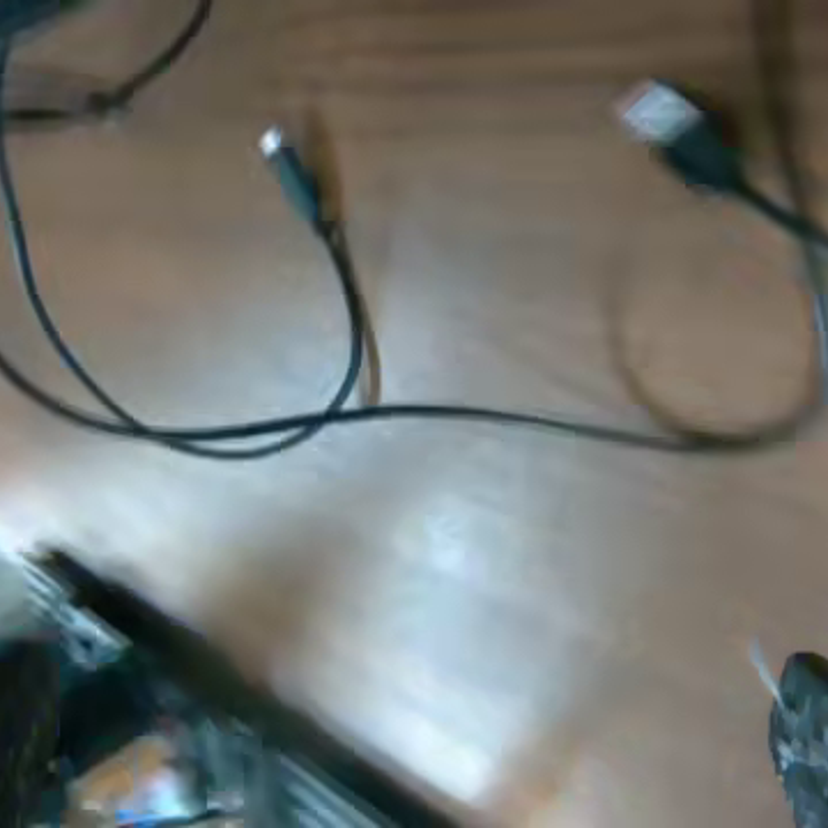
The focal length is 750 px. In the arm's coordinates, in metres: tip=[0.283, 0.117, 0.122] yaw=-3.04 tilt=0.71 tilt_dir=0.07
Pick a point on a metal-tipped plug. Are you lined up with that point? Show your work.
Metal-tipped plug: pixel (670, 116)
Going straight down, the gripper lands at: (768, 393)
Offset right in the picture ≈ -0.034 m
Offset up in the picture ≈ 0.064 m
Picture right, in the arm's axes = (cos(yaw), sin(yaw)) = (cos(-3.04), sin(-3.04)) = (-0.995, -0.101)
Picture up, in the arm's axes = (-sin(yaw), cos(yaw)) = (0.101, -0.995)
Move = offset right * picture right + offset up * picture up = -0.034 * (-0.995, -0.101) + 0.064 * (0.101, -0.995) = (0.040, -0.060) m
Target = tip + move = (0.283, 0.117) + (0.040, -0.060) = (0.323, 0.057) m
Length of the move = sqrt(0.040^2 + (-0.060)^2) = 0.072 m
Lined up (within 0.02 m)? 0.072 >= 0.02, so no
